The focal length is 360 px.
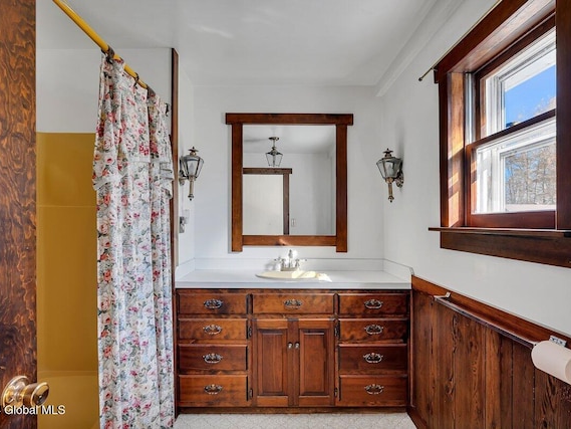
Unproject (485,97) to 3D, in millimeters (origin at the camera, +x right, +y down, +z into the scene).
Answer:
(983, -573, 1783)

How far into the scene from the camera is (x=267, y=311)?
2.51 meters

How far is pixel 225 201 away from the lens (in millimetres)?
3127

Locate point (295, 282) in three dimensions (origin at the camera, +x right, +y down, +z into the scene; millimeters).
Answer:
(69, 474, 2506)

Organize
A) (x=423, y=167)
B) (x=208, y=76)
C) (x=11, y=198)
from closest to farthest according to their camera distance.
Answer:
(x=11, y=198), (x=423, y=167), (x=208, y=76)

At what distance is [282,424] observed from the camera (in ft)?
7.88

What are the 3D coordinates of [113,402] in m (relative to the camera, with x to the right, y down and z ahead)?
(-0.80, 0.88, 1.68)

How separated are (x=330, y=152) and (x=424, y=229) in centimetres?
120

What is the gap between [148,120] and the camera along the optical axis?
2.05 metres

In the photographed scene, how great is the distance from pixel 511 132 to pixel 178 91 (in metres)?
2.11

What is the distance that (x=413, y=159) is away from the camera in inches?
95.0

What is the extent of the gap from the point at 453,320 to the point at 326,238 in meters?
1.40

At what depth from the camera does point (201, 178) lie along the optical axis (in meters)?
3.11

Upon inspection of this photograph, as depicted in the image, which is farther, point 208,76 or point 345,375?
point 208,76

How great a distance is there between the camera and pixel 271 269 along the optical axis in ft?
10.1

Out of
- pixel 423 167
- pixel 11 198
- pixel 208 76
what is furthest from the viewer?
pixel 208 76

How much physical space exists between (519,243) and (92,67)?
2.72 m

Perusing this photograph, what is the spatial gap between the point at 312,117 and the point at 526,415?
2468mm

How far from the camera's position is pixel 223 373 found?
2.50m

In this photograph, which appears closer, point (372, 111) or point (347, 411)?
point (347, 411)

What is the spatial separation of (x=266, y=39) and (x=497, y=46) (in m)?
1.33

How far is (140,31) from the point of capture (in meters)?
2.25

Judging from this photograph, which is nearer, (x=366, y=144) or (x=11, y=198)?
(x=11, y=198)
